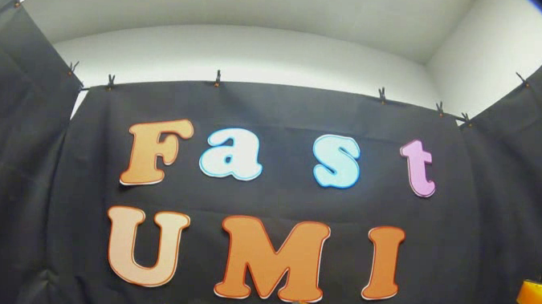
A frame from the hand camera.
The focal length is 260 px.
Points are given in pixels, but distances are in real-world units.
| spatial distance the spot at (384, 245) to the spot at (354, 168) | 27.6 centimeters |
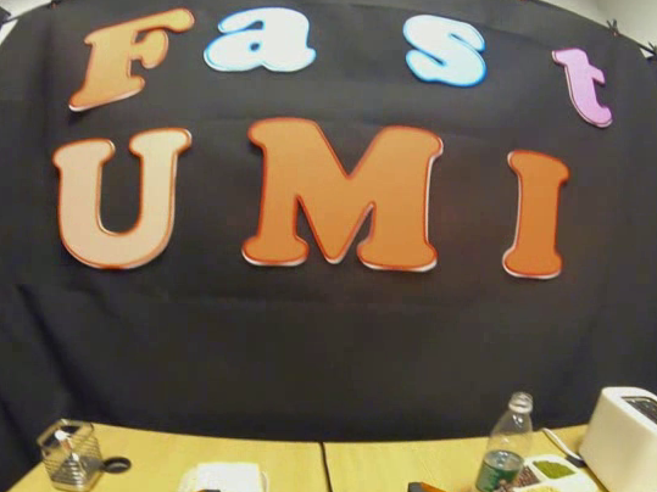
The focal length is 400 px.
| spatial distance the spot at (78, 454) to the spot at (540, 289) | 84.0 centimeters |
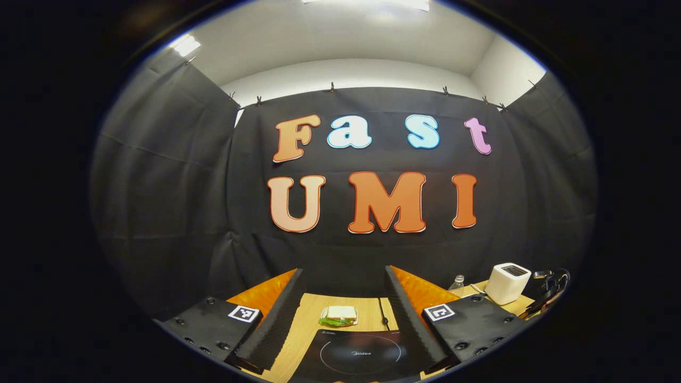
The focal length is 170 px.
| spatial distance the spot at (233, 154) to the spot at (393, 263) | 111.4 centimeters |
